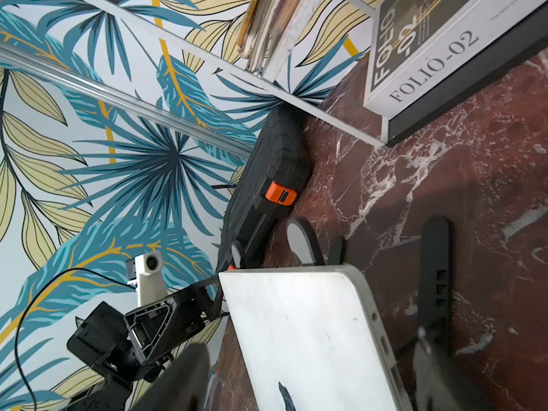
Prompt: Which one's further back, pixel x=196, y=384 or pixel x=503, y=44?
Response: The farther one is pixel x=503, y=44.

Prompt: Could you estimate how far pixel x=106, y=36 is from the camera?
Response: 724 mm, roughly.

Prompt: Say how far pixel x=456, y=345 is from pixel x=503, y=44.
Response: I'd say 232 mm.

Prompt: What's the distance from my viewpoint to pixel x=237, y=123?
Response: 901 mm.

